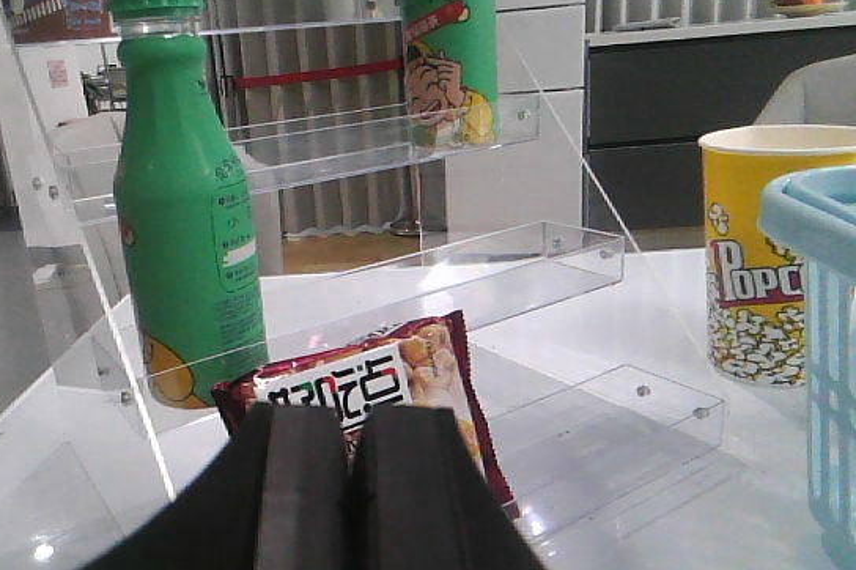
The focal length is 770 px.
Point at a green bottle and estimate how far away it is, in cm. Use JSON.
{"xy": [183, 197], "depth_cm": 36.0}
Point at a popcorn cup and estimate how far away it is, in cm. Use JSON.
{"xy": [752, 273], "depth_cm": 55.4}
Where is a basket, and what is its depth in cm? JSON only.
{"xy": [809, 208], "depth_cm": 33.4}
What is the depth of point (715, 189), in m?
0.560
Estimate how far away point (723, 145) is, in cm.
58.0
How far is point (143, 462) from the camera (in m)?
0.553
